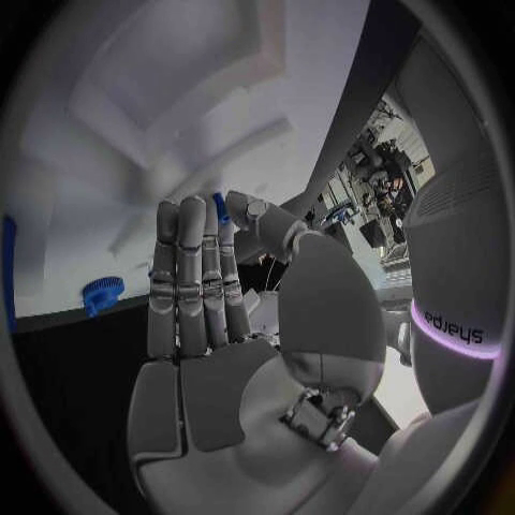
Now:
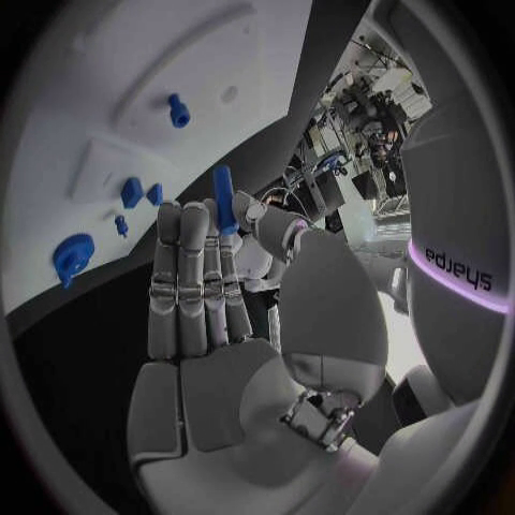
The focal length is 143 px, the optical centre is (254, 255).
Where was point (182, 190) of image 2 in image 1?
hidden
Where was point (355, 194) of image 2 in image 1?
[363, 243]
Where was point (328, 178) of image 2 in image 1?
[337, 230]
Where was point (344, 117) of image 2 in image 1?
[352, 168]
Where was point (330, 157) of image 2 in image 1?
[339, 209]
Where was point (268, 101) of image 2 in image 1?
[292, 184]
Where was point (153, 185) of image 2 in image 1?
hidden
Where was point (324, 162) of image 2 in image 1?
[333, 214]
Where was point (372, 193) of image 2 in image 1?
[380, 240]
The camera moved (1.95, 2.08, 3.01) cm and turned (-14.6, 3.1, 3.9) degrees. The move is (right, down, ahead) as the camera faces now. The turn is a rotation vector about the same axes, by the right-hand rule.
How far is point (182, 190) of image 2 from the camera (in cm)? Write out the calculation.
Match in image 1: hidden, so can't triangulate
Depth by eye ≈ 21.4 cm
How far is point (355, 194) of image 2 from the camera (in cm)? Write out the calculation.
Match in image 1: (363, 243)
Lens distortion: too large to triangulate
Depth by eye ≈ 259.9 cm
